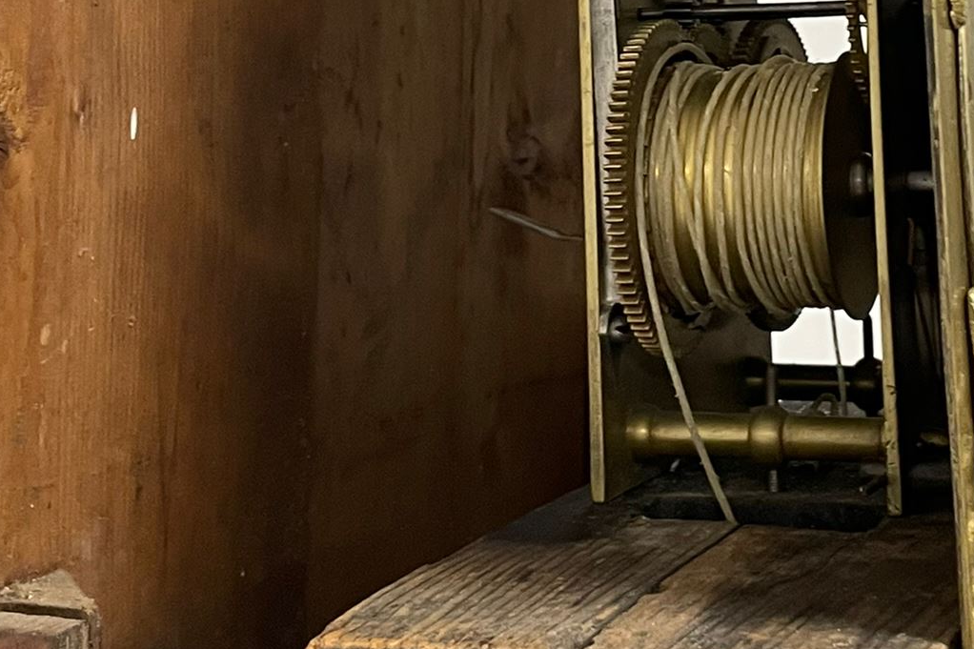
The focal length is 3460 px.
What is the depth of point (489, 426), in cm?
79.0
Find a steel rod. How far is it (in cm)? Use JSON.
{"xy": [740, 10], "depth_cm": 71.6}
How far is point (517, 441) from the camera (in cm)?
80.4
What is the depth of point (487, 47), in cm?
79.1
